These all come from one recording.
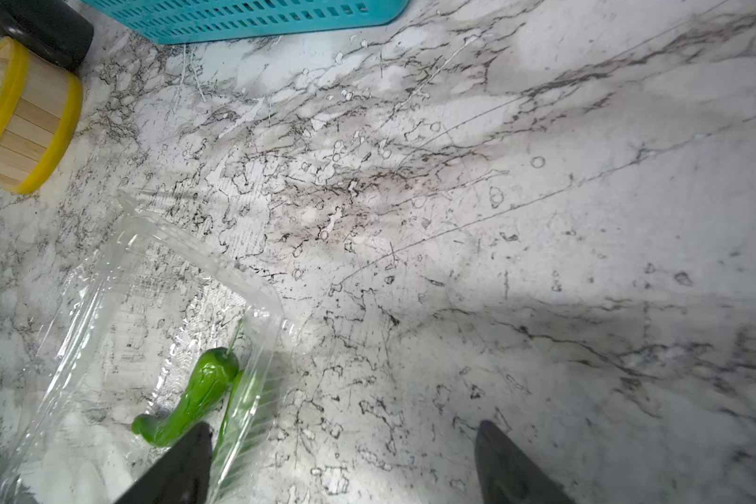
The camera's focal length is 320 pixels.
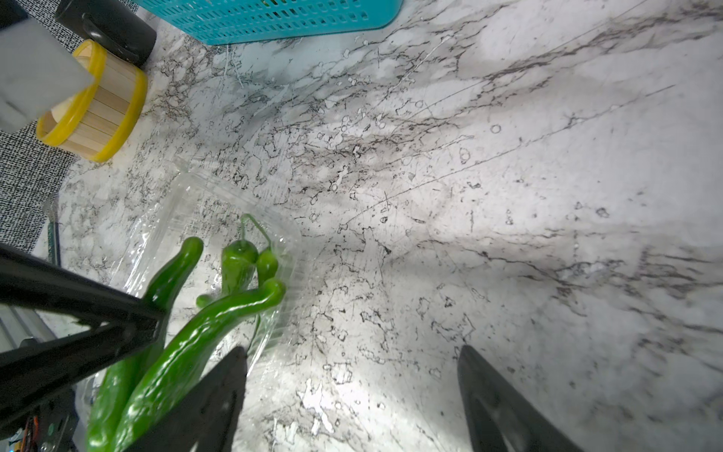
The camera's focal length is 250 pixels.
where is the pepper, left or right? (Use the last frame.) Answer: left
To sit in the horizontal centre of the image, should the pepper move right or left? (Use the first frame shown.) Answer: right
